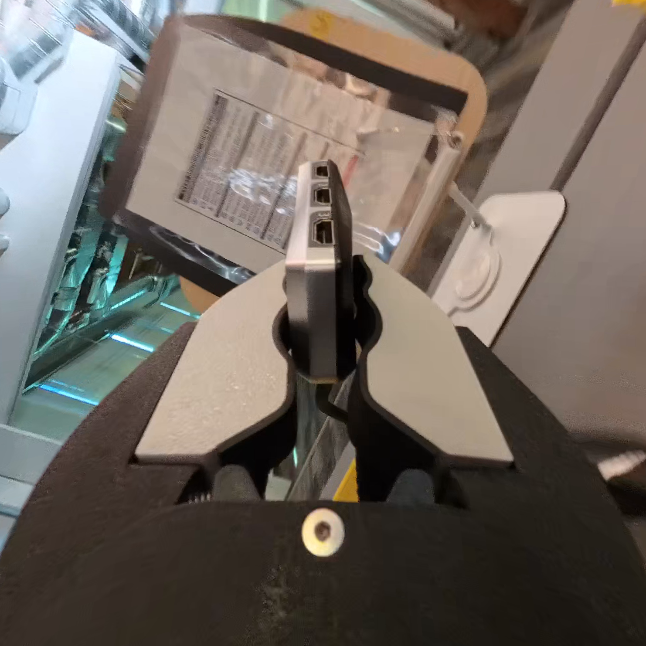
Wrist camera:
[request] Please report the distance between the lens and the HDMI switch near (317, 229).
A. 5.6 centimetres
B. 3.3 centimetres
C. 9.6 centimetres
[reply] C
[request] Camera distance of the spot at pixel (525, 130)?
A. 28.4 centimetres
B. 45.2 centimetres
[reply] B
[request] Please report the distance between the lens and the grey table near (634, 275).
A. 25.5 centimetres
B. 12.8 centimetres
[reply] A
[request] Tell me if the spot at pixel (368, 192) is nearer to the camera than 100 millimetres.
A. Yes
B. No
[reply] B
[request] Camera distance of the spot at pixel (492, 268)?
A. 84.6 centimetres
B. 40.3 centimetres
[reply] B
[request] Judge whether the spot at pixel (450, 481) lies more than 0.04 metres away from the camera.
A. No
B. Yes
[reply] B
